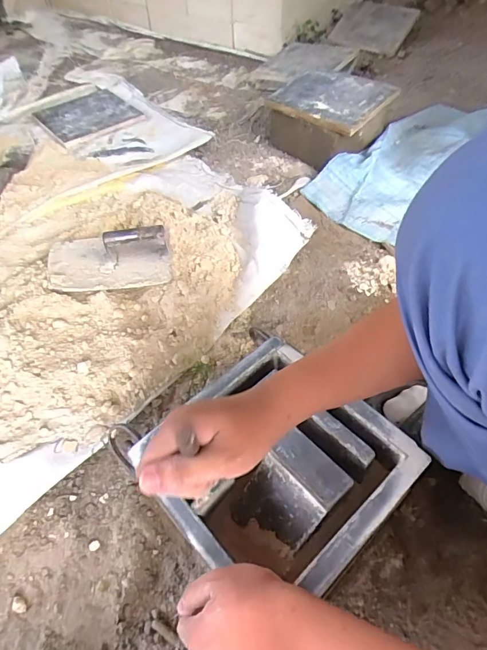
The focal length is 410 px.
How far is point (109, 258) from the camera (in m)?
0.702
